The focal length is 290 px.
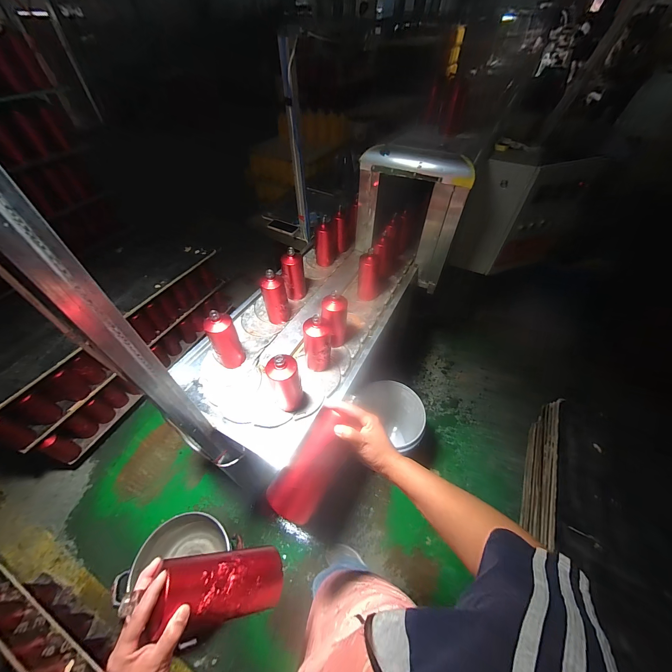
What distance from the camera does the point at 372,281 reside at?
1.10 meters

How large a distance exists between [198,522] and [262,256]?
1.68 metres

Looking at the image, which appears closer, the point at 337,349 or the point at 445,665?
the point at 445,665

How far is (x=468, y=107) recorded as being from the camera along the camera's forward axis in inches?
41.99

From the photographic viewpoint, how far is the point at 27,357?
43.53 inches

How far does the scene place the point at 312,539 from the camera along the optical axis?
1.20 meters

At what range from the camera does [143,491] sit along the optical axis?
129.3 centimetres

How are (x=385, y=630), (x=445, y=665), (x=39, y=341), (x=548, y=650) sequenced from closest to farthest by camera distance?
1. (x=548, y=650)
2. (x=445, y=665)
3. (x=385, y=630)
4. (x=39, y=341)

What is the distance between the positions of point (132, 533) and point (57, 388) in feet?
2.13

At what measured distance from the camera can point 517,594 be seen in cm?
21.0

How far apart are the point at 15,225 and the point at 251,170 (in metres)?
2.00

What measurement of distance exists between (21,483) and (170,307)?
3.238ft

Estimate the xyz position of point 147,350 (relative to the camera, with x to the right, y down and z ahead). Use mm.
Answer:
(-345, 27, 527)

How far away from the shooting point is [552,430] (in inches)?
47.40

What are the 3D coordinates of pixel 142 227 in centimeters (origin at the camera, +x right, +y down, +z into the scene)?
(-109.7, -61.7, 164.1)

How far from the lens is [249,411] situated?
2.765 feet

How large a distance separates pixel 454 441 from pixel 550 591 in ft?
4.40

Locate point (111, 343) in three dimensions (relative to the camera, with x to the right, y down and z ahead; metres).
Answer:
(-0.367, 0.012, 0.472)

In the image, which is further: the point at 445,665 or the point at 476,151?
the point at 476,151

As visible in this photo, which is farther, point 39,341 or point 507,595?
point 39,341

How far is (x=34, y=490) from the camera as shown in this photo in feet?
4.17

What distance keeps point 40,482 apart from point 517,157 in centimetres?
246.3

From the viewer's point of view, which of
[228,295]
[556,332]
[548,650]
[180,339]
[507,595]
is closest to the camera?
[548,650]
